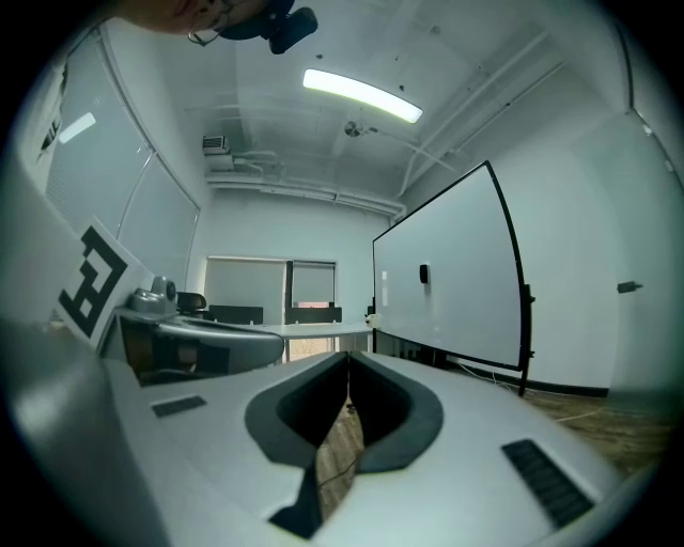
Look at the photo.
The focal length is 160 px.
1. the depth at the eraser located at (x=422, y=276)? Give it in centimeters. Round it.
88 centimeters
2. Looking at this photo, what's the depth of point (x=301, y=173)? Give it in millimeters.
2654 millimeters
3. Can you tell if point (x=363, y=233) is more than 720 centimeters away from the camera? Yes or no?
no
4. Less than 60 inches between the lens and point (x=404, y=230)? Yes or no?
yes
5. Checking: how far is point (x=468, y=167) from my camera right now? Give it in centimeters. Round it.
165 centimeters
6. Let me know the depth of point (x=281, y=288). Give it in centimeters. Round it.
243 centimeters
